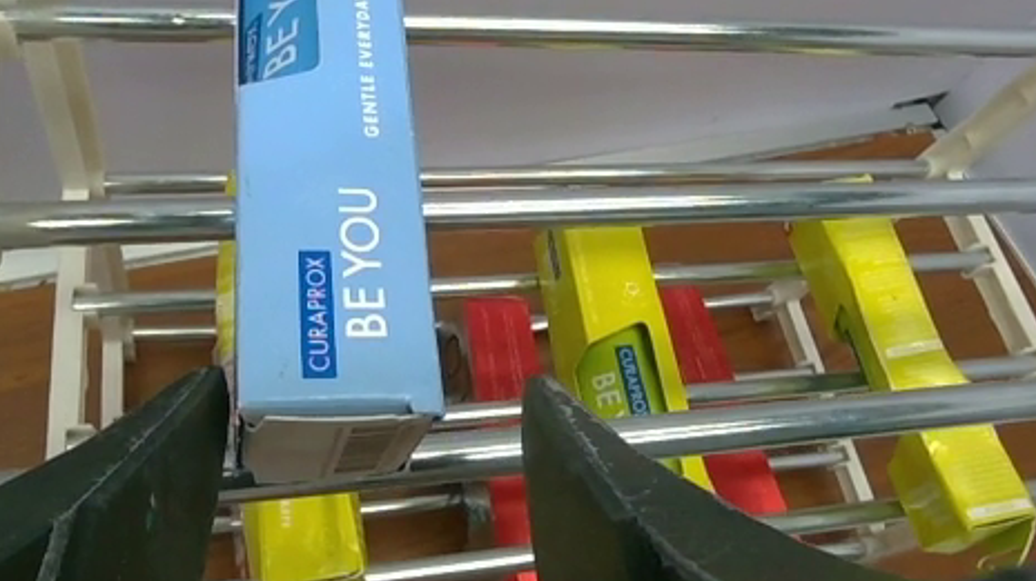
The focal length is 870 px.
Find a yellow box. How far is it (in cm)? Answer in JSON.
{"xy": [616, 361], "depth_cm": 33.7}
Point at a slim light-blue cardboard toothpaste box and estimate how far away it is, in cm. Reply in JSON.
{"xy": [339, 361], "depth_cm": 13.5}
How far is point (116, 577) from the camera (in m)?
0.09
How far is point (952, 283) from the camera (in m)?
0.68
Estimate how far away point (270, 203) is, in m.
0.15
